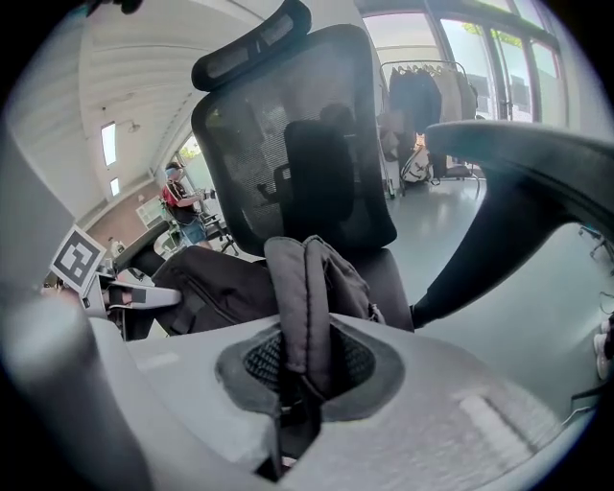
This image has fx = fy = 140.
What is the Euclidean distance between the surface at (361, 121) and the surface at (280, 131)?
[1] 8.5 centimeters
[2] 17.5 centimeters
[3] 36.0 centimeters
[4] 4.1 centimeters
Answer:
[2] 17.5 centimeters
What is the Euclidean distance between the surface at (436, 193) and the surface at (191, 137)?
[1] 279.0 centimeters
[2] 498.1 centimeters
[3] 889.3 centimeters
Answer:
[2] 498.1 centimeters
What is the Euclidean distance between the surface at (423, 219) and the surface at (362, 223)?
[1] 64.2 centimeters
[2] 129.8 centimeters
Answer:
[2] 129.8 centimeters
